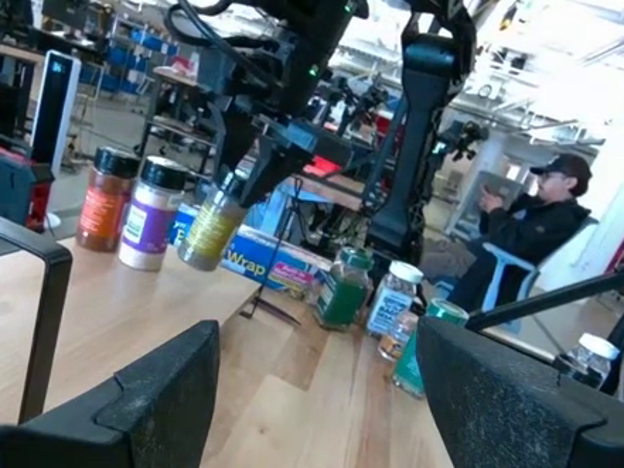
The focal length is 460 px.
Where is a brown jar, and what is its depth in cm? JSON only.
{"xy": [116, 163], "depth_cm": 44.9}
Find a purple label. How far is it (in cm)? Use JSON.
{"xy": [150, 219], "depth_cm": 45.4}
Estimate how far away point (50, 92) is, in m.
2.29
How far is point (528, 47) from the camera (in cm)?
426.5
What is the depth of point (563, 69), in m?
4.06
